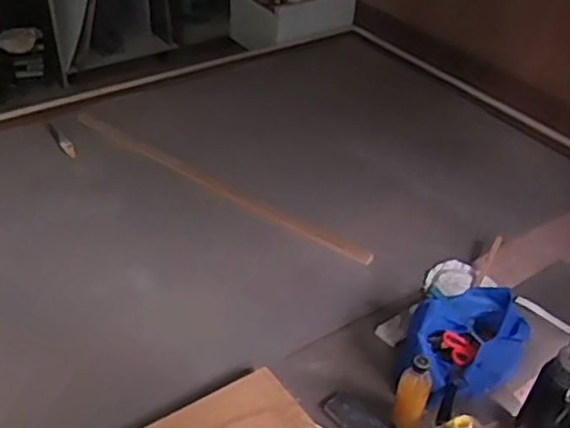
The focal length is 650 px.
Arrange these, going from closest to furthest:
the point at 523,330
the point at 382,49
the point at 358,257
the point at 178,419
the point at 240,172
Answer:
the point at 178,419 → the point at 523,330 → the point at 358,257 → the point at 240,172 → the point at 382,49

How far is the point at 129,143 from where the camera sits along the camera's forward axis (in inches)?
73.29

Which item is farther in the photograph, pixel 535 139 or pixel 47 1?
pixel 47 1

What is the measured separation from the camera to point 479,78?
188.5 cm

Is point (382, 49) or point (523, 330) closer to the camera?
point (523, 330)

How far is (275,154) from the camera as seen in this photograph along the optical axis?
6.392ft

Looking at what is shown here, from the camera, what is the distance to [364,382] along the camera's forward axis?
4.226ft

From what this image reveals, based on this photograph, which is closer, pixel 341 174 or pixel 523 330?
pixel 523 330

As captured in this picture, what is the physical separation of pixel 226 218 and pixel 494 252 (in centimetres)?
68.6

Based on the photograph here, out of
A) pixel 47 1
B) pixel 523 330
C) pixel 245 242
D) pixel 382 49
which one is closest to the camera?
pixel 523 330

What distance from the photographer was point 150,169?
1.818 meters

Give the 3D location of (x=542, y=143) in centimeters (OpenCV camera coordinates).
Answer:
(70.3, -18.9, 182.6)

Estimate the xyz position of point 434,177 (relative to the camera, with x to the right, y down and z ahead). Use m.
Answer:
(0.397, -0.097, 1.760)

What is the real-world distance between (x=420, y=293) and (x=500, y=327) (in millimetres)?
193

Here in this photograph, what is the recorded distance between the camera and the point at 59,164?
1911mm

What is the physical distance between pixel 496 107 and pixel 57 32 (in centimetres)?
175.0

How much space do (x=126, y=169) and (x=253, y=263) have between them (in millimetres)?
459

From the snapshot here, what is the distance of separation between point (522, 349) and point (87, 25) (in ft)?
7.306

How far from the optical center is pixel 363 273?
1.567 metres

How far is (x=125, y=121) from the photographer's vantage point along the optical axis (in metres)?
2.044

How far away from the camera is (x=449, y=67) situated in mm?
2004

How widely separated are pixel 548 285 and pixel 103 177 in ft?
4.022

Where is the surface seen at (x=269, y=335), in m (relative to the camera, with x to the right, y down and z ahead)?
(-0.045, 0.351, 1.857)
